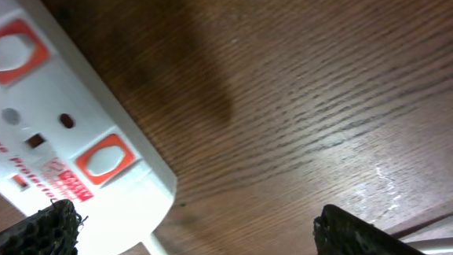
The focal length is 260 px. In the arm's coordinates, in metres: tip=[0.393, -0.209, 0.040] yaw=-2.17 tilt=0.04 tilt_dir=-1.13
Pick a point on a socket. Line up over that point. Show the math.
Socket: at (53, 115)
Going straight down, the gripper lands at: (197, 152)
Error right in the image ≈ -0.058 m
Error up in the image ≈ 0.032 m
Image right, in the arm's axes = (cos(yaw), sin(yaw)) = (cos(-2.17), sin(-2.17)) = (-0.564, -0.826)
Image up, in the arm's axes = (-sin(yaw), cos(yaw)) = (0.826, -0.564)
Move = error right · image right + error up · image up = -0.058 · (-0.564, -0.826) + 0.032 · (0.826, -0.564) = (0.059, 0.030) m
Target = tip + move = (0.393, -0.209) + (0.059, 0.030) = (0.452, -0.179) m
Distance to move = √(0.059² + 0.030²) = 0.066 m
Lined up already (within 0.02 m)? 0.066 ≥ 0.02, so no
